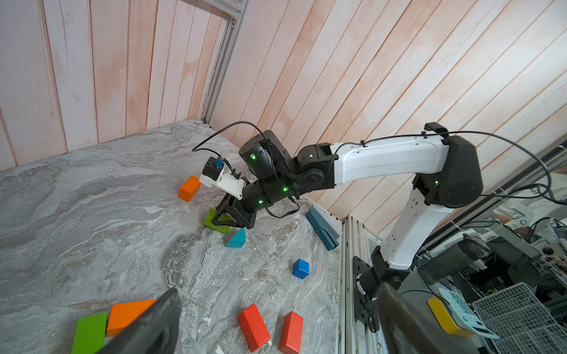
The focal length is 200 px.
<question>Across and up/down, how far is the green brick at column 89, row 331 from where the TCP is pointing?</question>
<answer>23.6 cm left and 18.1 cm down to line up with the green brick at column 89, row 331.</answer>
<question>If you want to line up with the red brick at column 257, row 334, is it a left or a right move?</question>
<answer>Easy: left.</answer>
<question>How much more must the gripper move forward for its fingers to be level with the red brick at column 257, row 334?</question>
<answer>About 12.8 cm, forward only.</answer>
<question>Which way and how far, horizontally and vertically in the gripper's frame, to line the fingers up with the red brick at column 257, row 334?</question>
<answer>To line the gripper up with the red brick at column 257, row 334 in its own frame, it should move 3.6 cm left and 28.3 cm down.</answer>
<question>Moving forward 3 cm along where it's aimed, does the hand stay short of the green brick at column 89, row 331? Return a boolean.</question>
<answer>true</answer>
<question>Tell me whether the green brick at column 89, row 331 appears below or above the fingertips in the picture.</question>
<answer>The green brick at column 89, row 331 appears below the fingertips in the picture.</answer>
